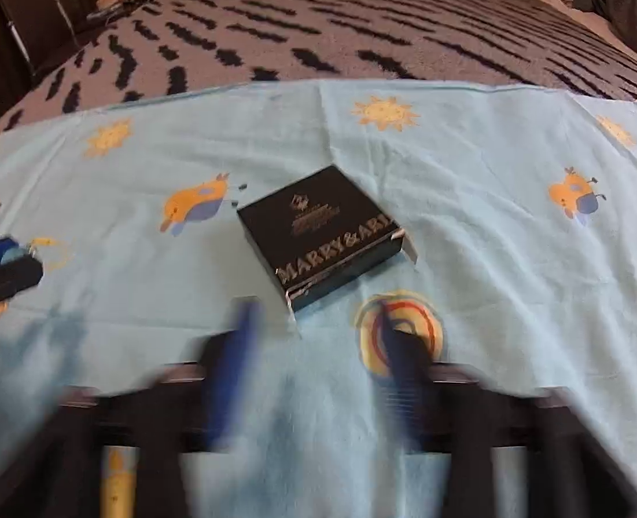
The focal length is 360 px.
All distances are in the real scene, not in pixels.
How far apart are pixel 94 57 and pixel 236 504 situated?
32.76 inches

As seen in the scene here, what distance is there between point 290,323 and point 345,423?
0.193 feet

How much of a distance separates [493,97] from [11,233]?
1.645 feet

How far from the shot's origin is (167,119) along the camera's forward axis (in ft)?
1.08

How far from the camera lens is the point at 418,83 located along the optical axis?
33.7 centimetres

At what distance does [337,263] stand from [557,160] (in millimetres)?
224

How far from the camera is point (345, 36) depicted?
0.46m

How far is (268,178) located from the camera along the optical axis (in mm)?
252

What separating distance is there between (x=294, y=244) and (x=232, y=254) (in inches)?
1.85

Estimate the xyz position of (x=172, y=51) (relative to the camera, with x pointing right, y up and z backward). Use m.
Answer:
(-0.259, 0.360, -0.513)

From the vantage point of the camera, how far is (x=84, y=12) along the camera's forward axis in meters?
1.17

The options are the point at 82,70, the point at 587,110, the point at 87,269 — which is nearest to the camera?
the point at 87,269

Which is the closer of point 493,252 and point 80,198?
point 493,252

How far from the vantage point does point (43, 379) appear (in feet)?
0.52

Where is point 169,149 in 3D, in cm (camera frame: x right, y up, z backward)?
(-13.5, 9.7, -29.2)

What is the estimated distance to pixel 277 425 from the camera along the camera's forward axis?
14.7 centimetres

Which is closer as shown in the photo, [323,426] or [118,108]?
[323,426]

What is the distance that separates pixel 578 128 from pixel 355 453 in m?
0.36

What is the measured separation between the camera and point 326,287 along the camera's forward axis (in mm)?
182

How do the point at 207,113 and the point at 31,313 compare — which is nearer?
the point at 31,313

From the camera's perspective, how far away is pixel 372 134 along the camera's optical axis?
0.28m

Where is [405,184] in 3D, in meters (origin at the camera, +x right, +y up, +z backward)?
(0.059, 0.050, -0.234)

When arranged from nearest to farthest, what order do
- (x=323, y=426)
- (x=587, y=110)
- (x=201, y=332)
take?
(x=323, y=426) < (x=201, y=332) < (x=587, y=110)
